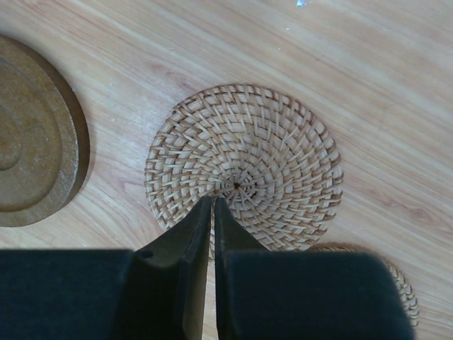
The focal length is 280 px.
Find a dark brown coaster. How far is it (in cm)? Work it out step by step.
Location: (44, 141)
Endpoints: (44, 59), (44, 217)
Apparent span = 217 − 59 = 158 px
Physical span ≈ 9.0 cm
Depth = focal length × physical span ÷ apparent span = 280 × 9.0 ÷ 158 = 15.9 cm
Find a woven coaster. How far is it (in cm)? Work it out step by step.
Location: (245, 144)
Endpoints: (151, 146), (340, 182)
Apparent span = √((340 − 151)² + (182 − 146)²) = 192 px
Physical span ≈ 10.4 cm
Depth = focal length × physical span ÷ apparent span = 280 × 10.4 ÷ 192 = 15.2 cm
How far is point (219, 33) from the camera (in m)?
0.132
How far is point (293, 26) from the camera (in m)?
0.128
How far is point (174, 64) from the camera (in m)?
0.139
